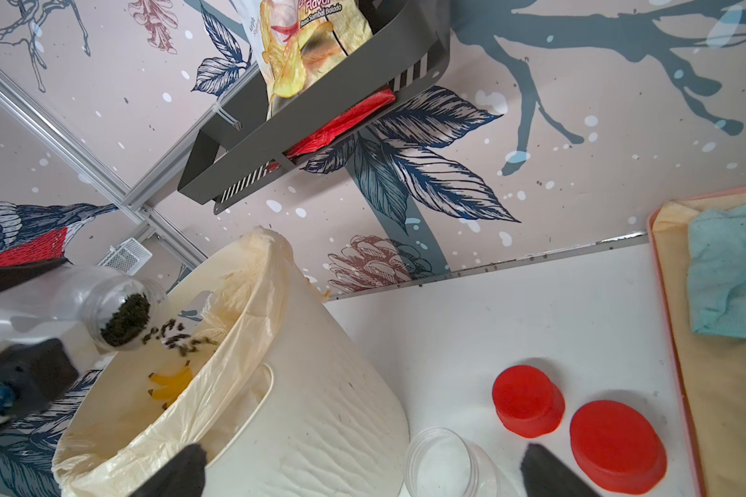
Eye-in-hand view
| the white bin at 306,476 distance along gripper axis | 126 mm |
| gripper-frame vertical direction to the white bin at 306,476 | down |
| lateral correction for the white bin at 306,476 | left |
